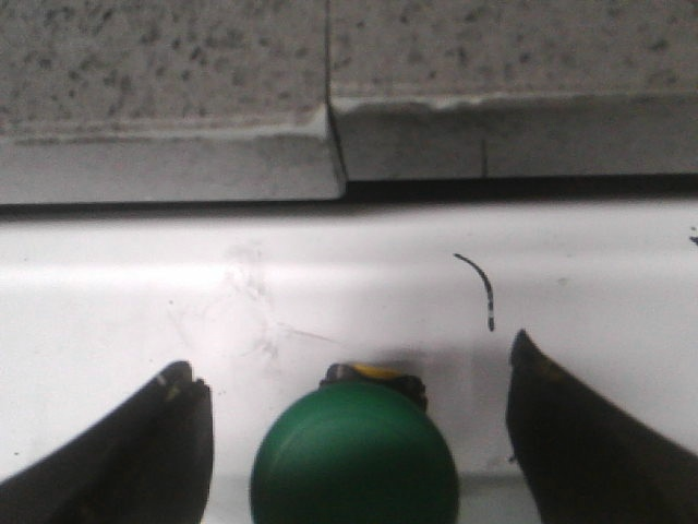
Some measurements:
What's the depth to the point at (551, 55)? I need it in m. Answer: 0.094
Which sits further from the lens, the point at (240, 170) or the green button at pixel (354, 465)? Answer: point at (240, 170)
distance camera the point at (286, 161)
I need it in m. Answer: 0.114
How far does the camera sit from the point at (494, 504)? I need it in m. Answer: 0.167
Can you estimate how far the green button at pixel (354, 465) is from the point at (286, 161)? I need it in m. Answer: 0.062
